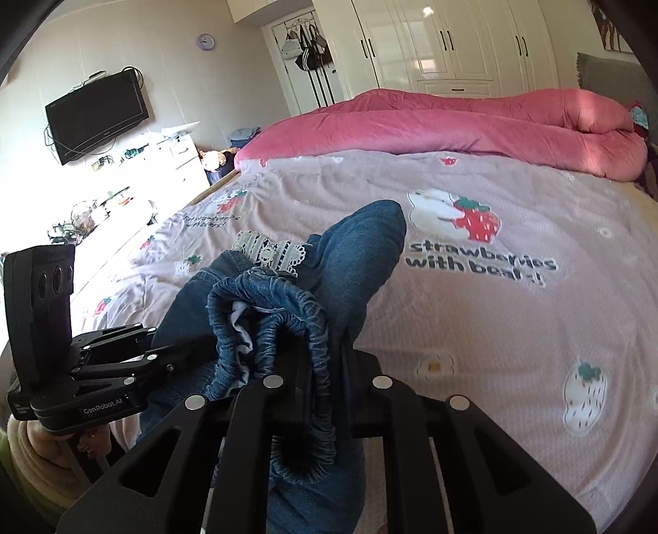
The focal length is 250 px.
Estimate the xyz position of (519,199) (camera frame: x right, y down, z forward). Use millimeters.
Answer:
(326, -121, 321)

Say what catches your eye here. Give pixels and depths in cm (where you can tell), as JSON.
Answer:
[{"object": "pants", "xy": [362, 247], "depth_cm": 13.9}, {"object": "wall TV", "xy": [97, 115]}, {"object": "gathered waistband", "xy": [290, 326], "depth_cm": 10.5}]

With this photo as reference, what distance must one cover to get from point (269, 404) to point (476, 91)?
2.803 metres

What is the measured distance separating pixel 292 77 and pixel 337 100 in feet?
2.371

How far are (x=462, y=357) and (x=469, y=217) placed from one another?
0.228m

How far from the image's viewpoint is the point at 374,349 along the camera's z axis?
22.3 centimetres

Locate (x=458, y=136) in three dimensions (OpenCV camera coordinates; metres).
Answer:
(0.328, -0.335, 0.499)

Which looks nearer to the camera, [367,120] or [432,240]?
[432,240]

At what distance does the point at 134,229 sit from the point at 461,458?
65.02 inches

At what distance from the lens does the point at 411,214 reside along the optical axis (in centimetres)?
36.8

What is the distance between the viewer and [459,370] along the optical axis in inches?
6.93

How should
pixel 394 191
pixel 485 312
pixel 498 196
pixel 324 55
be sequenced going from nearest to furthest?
pixel 485 312
pixel 498 196
pixel 394 191
pixel 324 55

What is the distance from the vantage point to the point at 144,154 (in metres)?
1.181

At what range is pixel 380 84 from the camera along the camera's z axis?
200.7 centimetres

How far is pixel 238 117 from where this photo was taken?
7.318ft

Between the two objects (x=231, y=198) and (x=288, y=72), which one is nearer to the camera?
(x=231, y=198)

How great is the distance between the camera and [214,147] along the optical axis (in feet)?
6.720

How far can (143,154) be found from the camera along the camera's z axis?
117.5 cm
